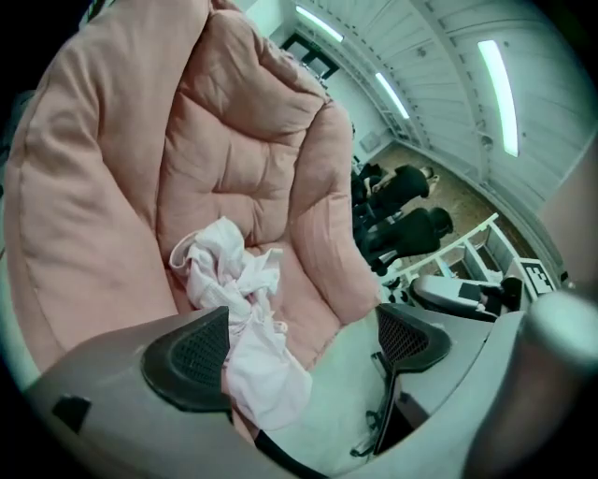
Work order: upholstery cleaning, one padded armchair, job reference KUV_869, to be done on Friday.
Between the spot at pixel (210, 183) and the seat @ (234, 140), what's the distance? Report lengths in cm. It comes to 10.2 cm.
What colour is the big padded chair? The big padded chair is pink.
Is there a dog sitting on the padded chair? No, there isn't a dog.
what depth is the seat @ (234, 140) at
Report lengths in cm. Close to 24.0 cm.
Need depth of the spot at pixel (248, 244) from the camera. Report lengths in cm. 38.1 cm.
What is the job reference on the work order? The job reference is KUV_869.
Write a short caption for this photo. A crumpled cloth lies on a cushioned chair in a room with strip lights on the ceiling.
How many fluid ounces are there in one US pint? There are 16 US fluid ounces in one US pint.
